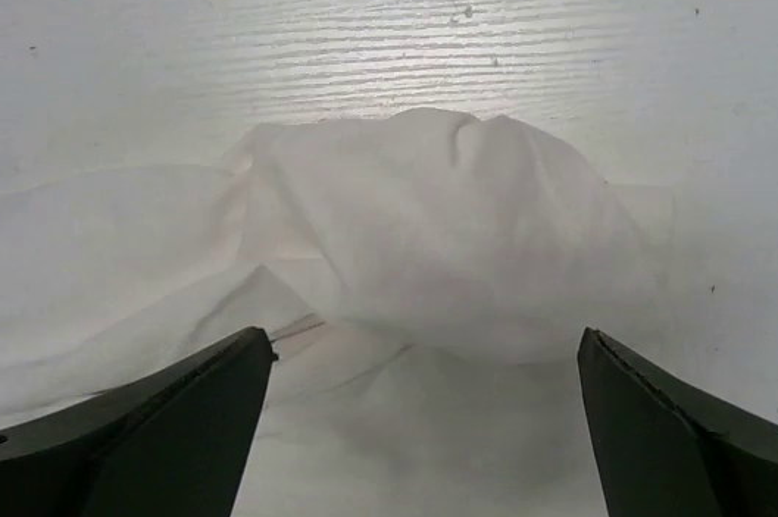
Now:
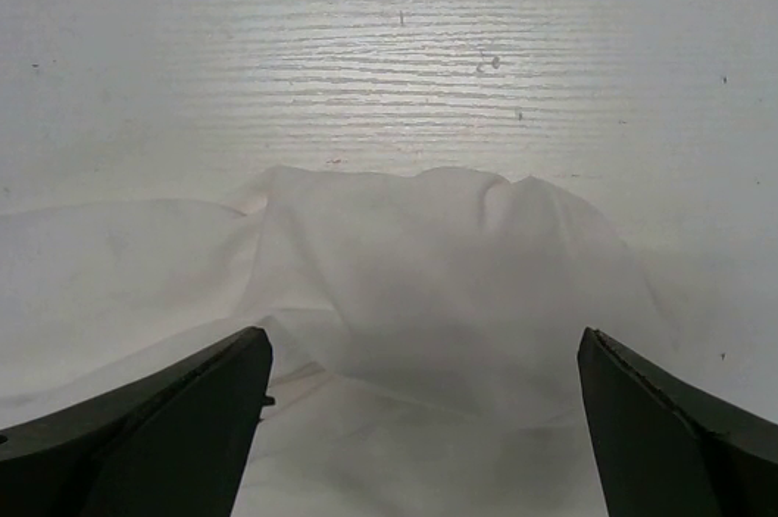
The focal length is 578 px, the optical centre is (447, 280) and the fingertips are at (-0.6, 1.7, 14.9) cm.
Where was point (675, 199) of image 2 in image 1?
[653, 133]
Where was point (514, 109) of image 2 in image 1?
[489, 56]
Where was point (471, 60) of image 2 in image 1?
[444, 11]
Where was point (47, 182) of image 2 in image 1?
[48, 159]
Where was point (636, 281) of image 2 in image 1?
[618, 216]
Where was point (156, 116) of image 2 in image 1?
[147, 88]
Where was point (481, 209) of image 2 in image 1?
[455, 150]
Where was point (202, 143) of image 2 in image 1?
[191, 111]
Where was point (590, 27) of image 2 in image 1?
out of view
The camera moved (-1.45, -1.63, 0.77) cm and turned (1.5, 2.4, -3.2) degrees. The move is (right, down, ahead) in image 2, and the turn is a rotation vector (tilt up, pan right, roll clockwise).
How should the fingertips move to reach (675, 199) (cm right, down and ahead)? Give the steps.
Same point in image 1: (653, 133)
Lens distortion: small
Without the rotation = (653, 133) rotated by (-1.5, -2.4, 3.2) degrees = (632, 162)
Parallax in x = 632 - 675 = -43 px
Pixels from centre = 632 - 447 = 185 px
Depth = (focal length · move right - pixels from centre · move ahead) / parallax = (578 · (-1.45) - 185 · 0.77) / (-43) = (-838.1 - 142.45) / (-43) = -980.55 / (-43) = 22.8 cm
Right of the camera = (x - centre x) · depth / focal length = (675 - 447) · 22.8 / 578 = 9.0 cm
Down from the camera = (y - centre y) · depth / focal length = (199 - 280) · 22.8 / 578 = -3.2 cm
From the fingertips = (right, down, depth) - fingertips = (9.0, -3.2, 22.8) - (-0.6, 1.7, 14.9) = (9.6, -4.9, 7.9) cm
Between the fingers? no
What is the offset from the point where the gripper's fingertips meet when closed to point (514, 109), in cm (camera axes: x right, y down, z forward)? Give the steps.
Same point in image 1: (489, 56)
Lens distortion: small
Without the rotation = (489, 56) rotated by (-1.5, -2.4, 3.2) degrees = (476, 76)
Parallax in x = 476 - 514 = -38 px
Pixels from centre = 476 - 447 = 29 px
Depth = (focal length · move right - pixels from centre · move ahead) / parallax = (578 · (-1.45) - 29 · 0.77) / (-38) = (-838.1 - 22.33) / (-38) = -860.43 / (-38) = 22.6 cm
Right of the camera = (x - centre x) · depth / focal length = (514 - 447) · 22.6 / 578 = 2.6 cm
Down from the camera = (y - centre y) · depth / focal length = (109 - 280) · 22.6 / 578 = -6.7 cm
From the fingertips = (right, down, depth) - fingertips = (2.6, -6.7, 22.6) - (-0.6, 1.7, 14.9) = (3.2, -8.4, 7.7) cm
Between the fingers? no
